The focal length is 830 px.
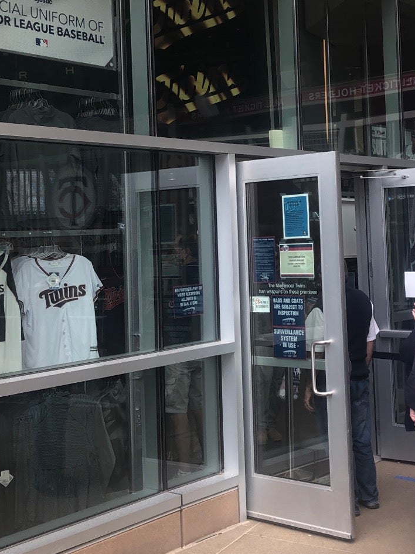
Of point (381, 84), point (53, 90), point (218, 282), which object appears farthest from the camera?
point (381, 84)

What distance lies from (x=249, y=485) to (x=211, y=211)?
1875 millimetres

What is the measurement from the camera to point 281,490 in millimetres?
5618

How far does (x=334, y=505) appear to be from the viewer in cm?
531

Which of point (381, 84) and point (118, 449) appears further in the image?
point (381, 84)

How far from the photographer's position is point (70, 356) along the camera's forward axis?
5.01m

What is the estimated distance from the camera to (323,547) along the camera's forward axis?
5.20 m

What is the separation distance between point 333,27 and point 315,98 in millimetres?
735

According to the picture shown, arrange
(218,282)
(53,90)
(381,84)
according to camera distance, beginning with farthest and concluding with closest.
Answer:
(381,84), (218,282), (53,90)

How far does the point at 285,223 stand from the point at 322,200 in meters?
0.34

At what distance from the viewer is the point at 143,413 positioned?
5350 millimetres

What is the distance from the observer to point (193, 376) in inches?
223

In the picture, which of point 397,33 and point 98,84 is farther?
point 397,33

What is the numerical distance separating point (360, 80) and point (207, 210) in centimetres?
224

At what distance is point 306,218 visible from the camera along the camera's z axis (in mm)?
5435

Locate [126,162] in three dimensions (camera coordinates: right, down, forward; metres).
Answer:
(-0.50, -0.71, 5.19)

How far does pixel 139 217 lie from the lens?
5.30m

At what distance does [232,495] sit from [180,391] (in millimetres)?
797

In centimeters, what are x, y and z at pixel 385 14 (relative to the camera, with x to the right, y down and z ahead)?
(165, -243, 745)

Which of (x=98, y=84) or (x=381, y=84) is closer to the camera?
(x=98, y=84)

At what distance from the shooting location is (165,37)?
5.46 metres

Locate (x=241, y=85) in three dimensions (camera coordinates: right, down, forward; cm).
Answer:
(24, -139, 600)

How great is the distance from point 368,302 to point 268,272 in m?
0.73
